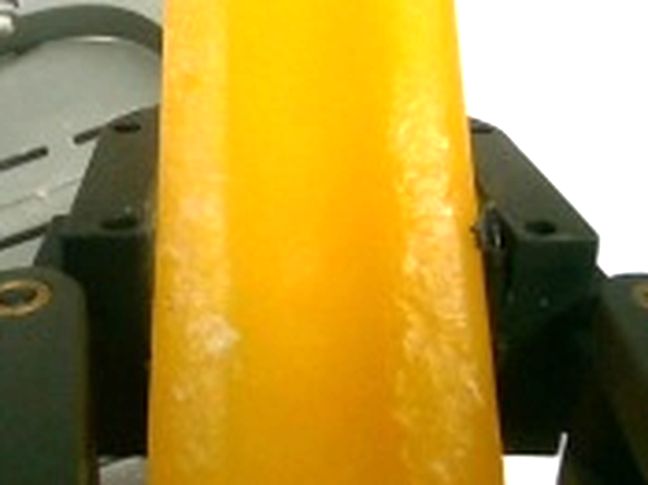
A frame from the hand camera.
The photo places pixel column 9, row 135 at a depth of 16.5 centimeters.
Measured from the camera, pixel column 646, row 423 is 6.8 centimeters away.
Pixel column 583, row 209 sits 23.8 centimeters from the camera.
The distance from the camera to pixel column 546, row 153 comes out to 23.9 centimeters.
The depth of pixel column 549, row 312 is 8.1 centimeters.
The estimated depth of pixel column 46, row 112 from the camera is 16.7 centimeters.
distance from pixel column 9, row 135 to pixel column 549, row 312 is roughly 12.6 centimeters
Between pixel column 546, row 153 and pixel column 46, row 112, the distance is 14.3 centimeters.
